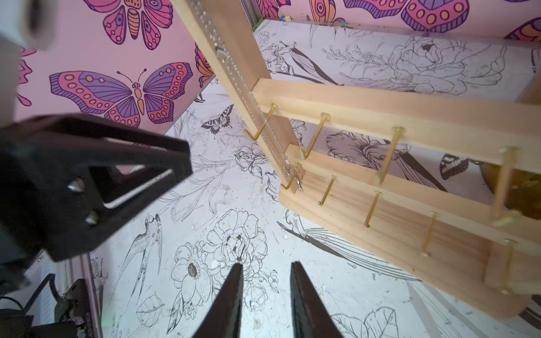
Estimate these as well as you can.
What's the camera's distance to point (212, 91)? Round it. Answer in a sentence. The camera is separated from point (212, 91) by 50 cm.
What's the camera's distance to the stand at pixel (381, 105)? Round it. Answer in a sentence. The camera is separated from the stand at pixel (381, 105) by 10 cm.
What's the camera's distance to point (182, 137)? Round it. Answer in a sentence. The camera is separated from point (182, 137) by 47 cm.
